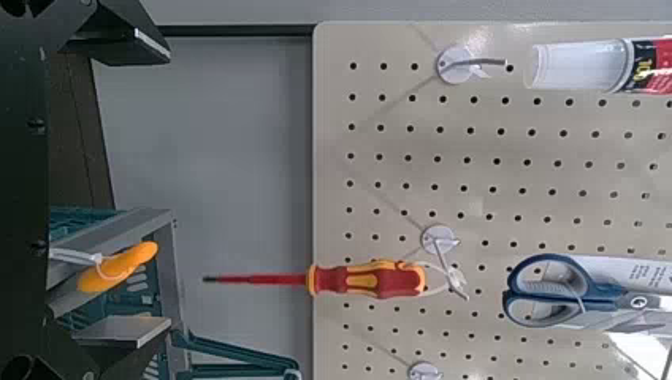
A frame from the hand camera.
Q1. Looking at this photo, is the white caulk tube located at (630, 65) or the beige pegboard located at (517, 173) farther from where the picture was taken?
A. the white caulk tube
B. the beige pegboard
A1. B

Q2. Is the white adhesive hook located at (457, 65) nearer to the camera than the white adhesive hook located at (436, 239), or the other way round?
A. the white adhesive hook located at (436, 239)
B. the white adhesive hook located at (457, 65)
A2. B

